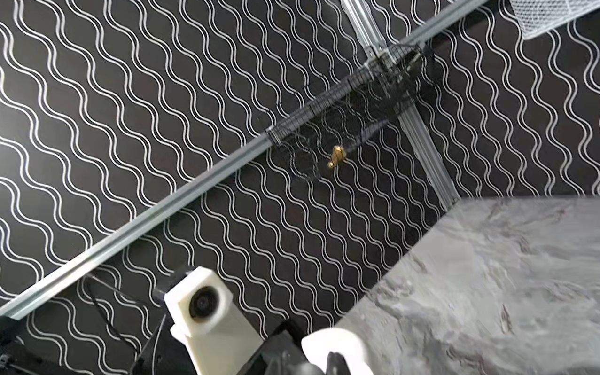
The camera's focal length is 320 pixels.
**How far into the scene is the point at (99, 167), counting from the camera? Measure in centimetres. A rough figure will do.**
57 centimetres

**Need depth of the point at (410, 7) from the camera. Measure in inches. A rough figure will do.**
27 inches

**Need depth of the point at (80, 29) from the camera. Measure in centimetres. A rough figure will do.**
57 centimetres

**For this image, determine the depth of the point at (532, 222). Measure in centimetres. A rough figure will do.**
58 centimetres

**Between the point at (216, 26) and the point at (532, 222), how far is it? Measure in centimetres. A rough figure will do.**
72 centimetres

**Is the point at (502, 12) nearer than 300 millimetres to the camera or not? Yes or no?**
No

